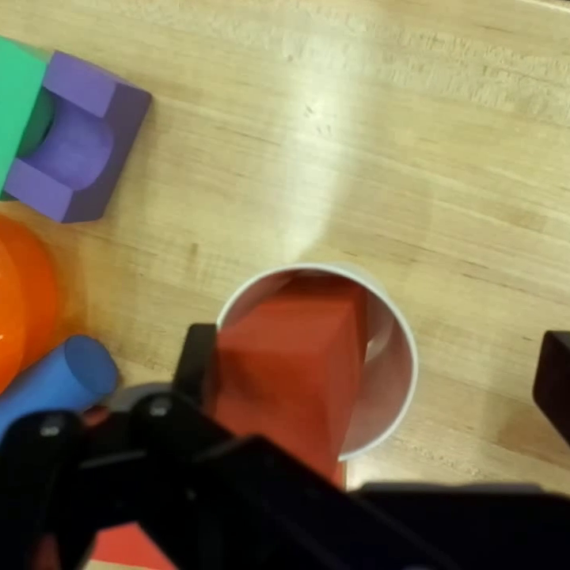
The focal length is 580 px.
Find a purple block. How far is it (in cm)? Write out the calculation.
Location: (61, 179)
Opposite edges: (44, 213), (105, 70)
Size in pixels = √((105 − 44)² + (213 − 70)²) = 155 px
Physical size ≈ 7.7 cm
Depth = focal length × physical size ÷ size in pixels = 580 × 7.7 ÷ 155 = 28.8 cm
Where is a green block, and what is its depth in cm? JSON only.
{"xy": [5, 121], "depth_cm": 29.1}
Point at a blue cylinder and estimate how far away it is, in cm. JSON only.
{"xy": [68, 381], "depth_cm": 30.5}
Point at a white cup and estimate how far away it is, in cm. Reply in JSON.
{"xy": [398, 393], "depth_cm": 22.7}
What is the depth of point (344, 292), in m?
0.24
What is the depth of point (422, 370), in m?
0.30
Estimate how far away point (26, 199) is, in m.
0.29
